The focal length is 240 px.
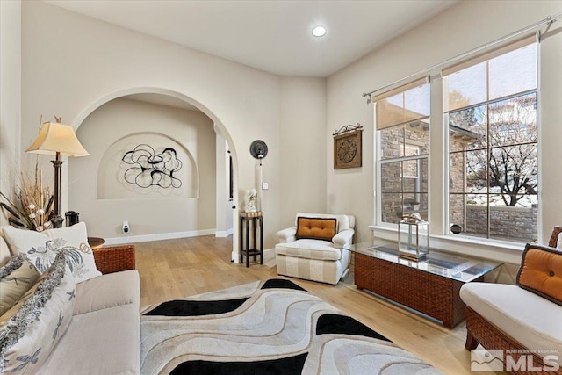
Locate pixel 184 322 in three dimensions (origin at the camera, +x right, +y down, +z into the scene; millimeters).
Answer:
(-801, 1127, 2029)

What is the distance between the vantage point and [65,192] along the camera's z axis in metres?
2.68

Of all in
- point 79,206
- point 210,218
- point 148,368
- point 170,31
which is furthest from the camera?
point 210,218

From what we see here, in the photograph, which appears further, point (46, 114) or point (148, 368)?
point (46, 114)

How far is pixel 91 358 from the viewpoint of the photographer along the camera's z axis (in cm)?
100

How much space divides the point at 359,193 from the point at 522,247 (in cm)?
179

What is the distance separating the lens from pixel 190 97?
3.30 meters

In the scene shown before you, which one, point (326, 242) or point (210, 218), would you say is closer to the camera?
point (326, 242)

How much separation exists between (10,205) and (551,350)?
3814 millimetres

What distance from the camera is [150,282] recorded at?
2965 mm

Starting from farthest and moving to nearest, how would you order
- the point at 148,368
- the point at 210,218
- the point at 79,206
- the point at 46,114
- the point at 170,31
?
1. the point at 210,218
2. the point at 79,206
3. the point at 170,31
4. the point at 46,114
5. the point at 148,368

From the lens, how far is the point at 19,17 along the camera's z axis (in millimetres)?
2352

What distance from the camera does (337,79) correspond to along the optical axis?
12.9ft

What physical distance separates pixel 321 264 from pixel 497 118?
2291mm

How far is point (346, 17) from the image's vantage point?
2.67 meters

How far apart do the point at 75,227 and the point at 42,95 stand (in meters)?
1.56

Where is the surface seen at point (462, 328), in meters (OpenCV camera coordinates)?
(1.50, 1.16, 2.01)

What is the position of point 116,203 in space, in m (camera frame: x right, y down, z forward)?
(-3.35, 0.32, 4.95)

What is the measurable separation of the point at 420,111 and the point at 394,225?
142cm

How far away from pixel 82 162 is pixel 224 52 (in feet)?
11.5

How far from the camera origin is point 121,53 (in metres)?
2.87

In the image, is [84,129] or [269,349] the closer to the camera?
[269,349]

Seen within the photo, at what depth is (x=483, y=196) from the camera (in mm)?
2385
